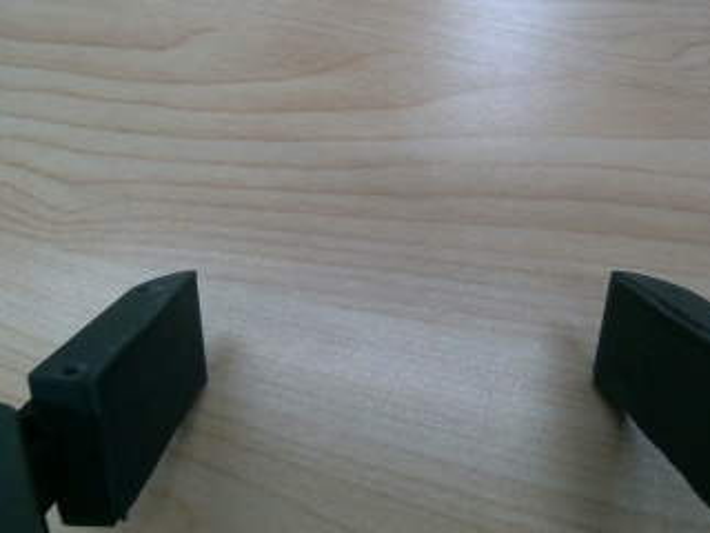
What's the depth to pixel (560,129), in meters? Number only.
0.133
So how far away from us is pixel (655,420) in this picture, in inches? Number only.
2.9
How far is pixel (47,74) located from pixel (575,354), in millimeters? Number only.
165
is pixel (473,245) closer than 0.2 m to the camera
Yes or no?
Yes.
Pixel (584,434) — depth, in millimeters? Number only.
95
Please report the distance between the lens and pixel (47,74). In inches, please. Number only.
5.7
